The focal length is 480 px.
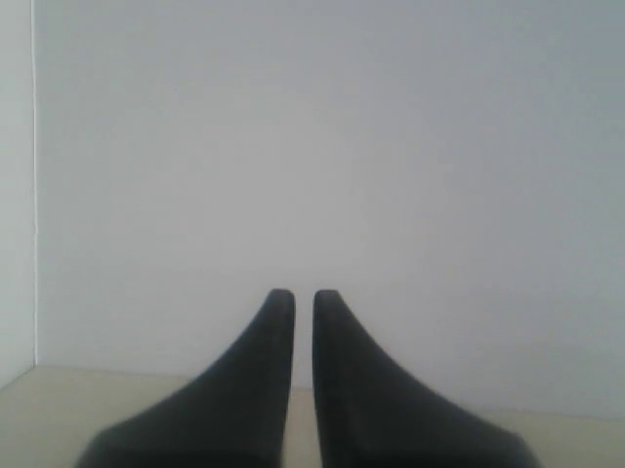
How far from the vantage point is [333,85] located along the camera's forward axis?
63.4 centimetres

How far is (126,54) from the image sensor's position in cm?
64.9

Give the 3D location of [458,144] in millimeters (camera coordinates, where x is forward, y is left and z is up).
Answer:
(645, -198, 91)

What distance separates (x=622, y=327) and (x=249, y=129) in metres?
0.585

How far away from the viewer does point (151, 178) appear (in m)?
0.682

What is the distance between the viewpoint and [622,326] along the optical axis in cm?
67.4

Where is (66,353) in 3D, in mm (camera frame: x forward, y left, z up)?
(742, 373, -216)

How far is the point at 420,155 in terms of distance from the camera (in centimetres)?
65.2

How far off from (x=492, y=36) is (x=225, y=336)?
0.551 meters

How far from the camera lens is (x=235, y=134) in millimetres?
658

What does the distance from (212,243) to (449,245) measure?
1.104 feet

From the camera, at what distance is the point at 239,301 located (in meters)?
0.708

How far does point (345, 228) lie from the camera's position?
0.678 m

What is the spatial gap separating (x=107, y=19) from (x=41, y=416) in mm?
524

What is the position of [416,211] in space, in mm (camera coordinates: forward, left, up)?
(666, -147, 2)

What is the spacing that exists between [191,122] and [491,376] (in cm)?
56.5

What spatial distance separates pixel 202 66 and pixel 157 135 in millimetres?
113

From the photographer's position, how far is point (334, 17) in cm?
61.3
